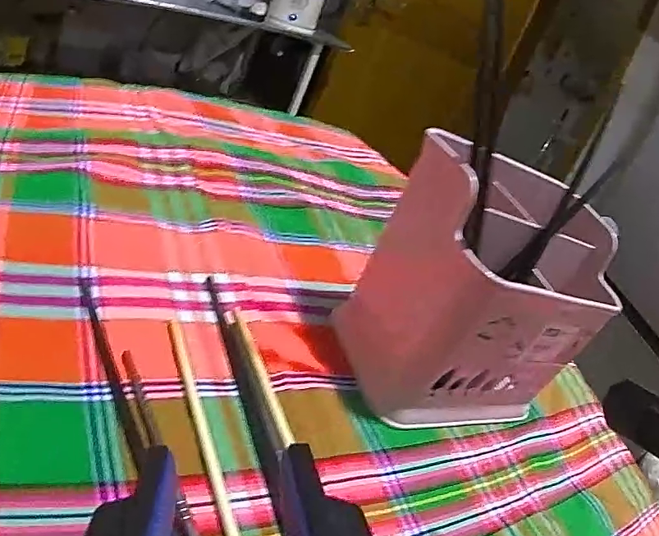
Give the pixel coordinates of a pale wooden chopstick. Answer: 211,454
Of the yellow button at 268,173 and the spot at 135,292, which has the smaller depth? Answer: This image doesn't seem to have a yellow button in it.
